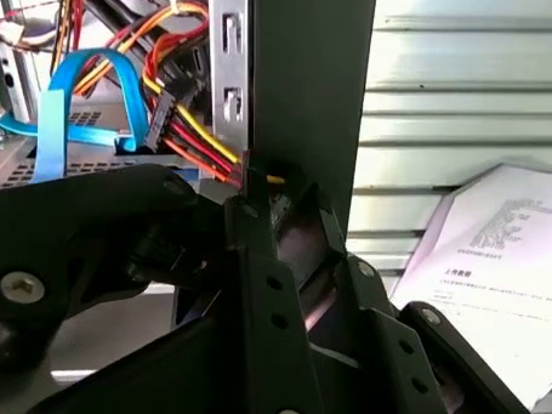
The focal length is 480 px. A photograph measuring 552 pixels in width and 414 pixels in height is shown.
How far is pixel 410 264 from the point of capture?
0.42m

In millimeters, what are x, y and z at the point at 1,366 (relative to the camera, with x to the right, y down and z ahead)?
(-39, 23, 64)

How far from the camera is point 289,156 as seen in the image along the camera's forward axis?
16.6 cm

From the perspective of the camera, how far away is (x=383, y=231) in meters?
0.41

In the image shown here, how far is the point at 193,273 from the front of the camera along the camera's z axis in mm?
113

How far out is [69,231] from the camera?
8.2 centimetres

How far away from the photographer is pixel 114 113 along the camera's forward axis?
0.30 metres

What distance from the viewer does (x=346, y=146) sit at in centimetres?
16.6

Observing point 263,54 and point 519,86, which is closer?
point 263,54

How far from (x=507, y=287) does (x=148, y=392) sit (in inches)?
17.46

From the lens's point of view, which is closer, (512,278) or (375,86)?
(375,86)

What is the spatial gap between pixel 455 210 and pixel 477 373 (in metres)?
0.30

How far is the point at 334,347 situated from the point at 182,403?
0.05m

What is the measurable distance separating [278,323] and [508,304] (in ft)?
1.42

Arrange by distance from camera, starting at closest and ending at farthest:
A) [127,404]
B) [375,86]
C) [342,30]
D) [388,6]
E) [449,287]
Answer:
[127,404], [342,30], [388,6], [375,86], [449,287]

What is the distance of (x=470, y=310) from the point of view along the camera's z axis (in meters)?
0.45

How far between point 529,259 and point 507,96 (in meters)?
0.15

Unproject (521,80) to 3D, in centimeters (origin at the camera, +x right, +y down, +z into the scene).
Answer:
(17.0, -8.8, 35.0)

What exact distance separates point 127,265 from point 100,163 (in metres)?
0.14

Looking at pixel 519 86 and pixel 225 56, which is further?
pixel 519 86

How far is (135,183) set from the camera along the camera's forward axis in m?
0.10

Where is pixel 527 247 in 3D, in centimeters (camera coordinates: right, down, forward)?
(21.4, 3.5, 42.3)

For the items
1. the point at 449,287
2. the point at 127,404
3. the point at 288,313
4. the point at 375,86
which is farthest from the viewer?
the point at 449,287
